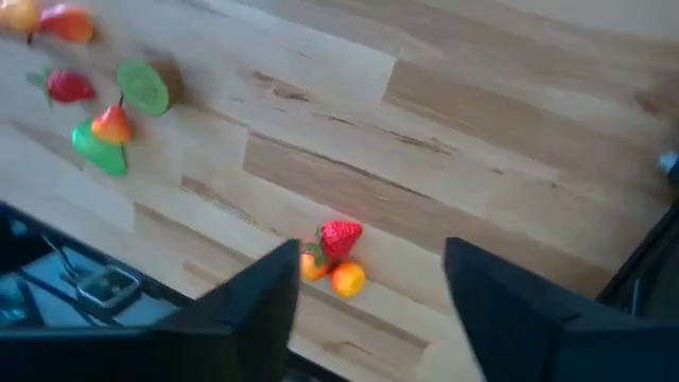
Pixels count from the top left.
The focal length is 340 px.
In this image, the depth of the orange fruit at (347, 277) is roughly 284 millimetres.
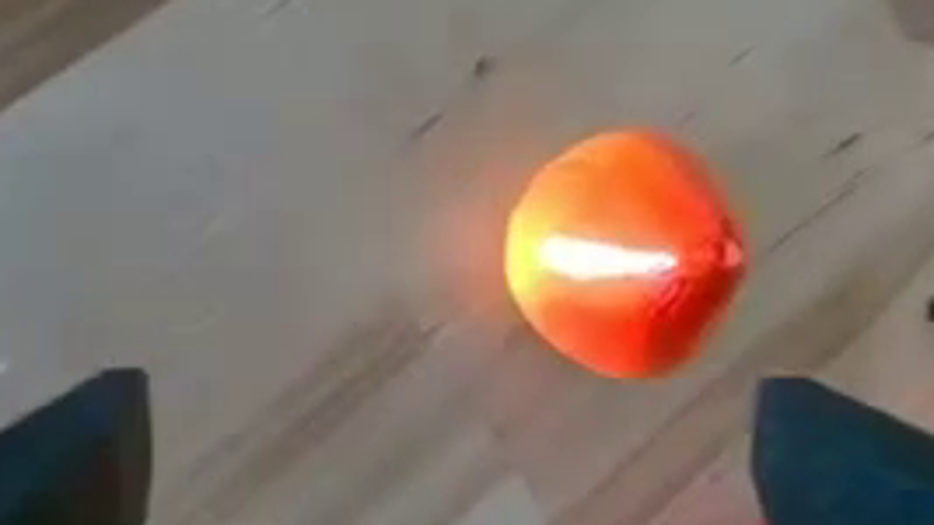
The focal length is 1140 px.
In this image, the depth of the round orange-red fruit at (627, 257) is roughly 135 millimetres.
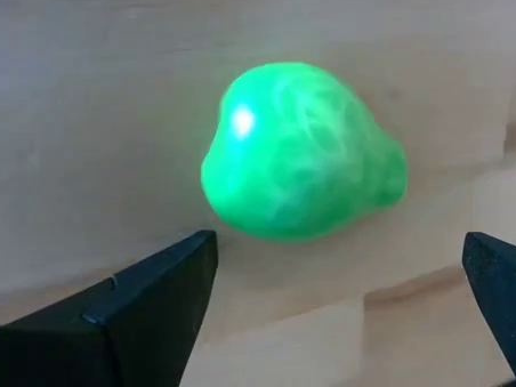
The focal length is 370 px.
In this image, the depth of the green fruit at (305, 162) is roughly 85 millimetres.
